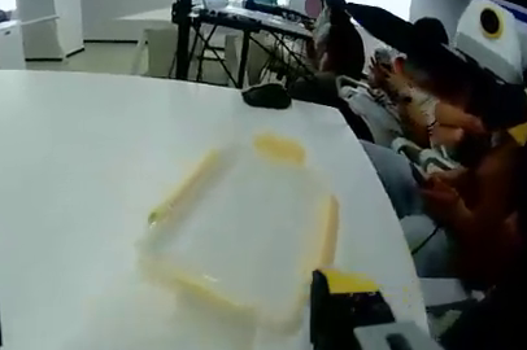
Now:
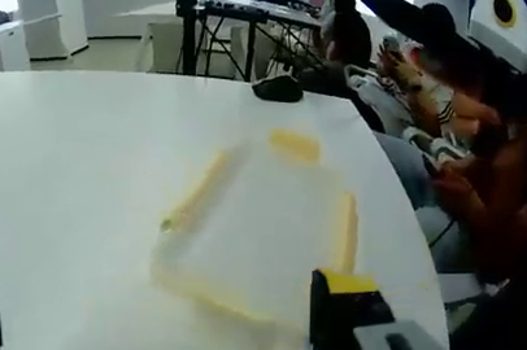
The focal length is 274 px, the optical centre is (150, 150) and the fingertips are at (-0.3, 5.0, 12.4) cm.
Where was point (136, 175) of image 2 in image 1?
[128, 173]
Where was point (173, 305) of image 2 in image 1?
[160, 294]
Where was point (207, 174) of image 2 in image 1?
[194, 172]
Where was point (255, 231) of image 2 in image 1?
[239, 228]
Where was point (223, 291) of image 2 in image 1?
[210, 283]
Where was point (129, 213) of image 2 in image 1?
[119, 207]
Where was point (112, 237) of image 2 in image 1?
[102, 230]
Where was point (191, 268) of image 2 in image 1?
[177, 261]
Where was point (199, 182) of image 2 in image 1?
[186, 179]
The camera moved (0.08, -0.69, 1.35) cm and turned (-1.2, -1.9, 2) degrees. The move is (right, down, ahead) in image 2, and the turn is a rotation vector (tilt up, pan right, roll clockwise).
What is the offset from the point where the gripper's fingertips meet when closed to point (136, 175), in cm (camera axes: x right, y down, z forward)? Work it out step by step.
In image 1: (128, 173)
Lens distortion: small
With the camera's turn undone = (128, 173) rotated by (1.2, 1.9, -2) degrees = (138, 168)
Shift in y = 168 - 175 = -7 px, too small to triangulate
Depth by eye ≈ 28.7 cm
Right of the camera = (x - centre x) * depth / focal length = (136 - 150) * 28.7 / 274 = -1.5 cm
Down from the camera = (y - centre y) * depth / focal length = (175 - 150) * 28.7 / 274 = 2.6 cm
Offset = (right, down, depth) - fingertips = (-1.5, 2.6, 28.7) - (-0.3, 5.0, 12.4) = (-1.2, -2.4, 16.3) cm
Between the fingers? no
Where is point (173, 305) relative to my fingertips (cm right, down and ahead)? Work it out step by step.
In image 1: (160, 294)
Lens distortion: too large to triangulate
Depth by eye ≈ 16.6 cm
Right of the camera ≈ 1.6 cm
Down from the camera ≈ 10.6 cm
Offset = (right, down, depth) - fingertips = (1.6, 10.6, 16.6) - (-0.3, 5.0, 12.4) = (1.9, 5.6, 4.2) cm
Between the fingers? no
